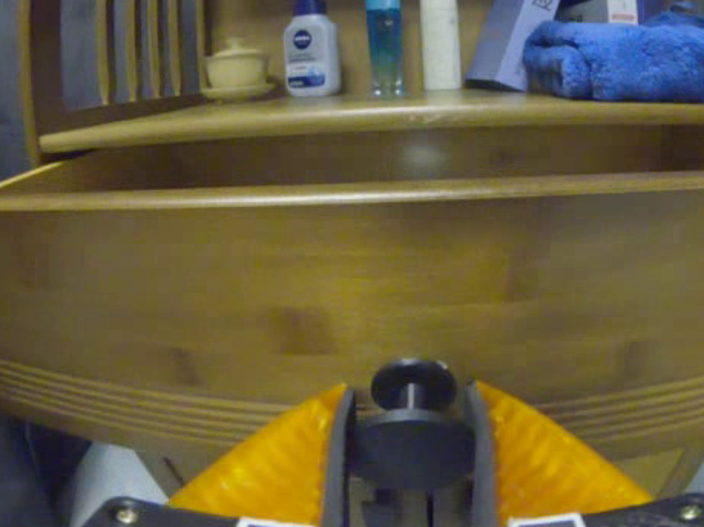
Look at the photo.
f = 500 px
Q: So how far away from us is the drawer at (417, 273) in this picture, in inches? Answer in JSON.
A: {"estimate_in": 5.9}
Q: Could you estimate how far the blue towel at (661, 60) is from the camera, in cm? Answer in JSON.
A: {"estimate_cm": 23.2}
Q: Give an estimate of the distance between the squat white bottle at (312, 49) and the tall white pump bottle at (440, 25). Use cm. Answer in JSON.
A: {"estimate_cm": 14.8}
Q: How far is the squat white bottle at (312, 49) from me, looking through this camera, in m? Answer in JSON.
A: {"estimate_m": 0.500}
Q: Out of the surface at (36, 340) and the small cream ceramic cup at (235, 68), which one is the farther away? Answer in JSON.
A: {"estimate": "small cream ceramic cup at (235, 68)"}
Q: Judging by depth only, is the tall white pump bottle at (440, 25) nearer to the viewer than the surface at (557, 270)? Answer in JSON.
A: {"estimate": false}
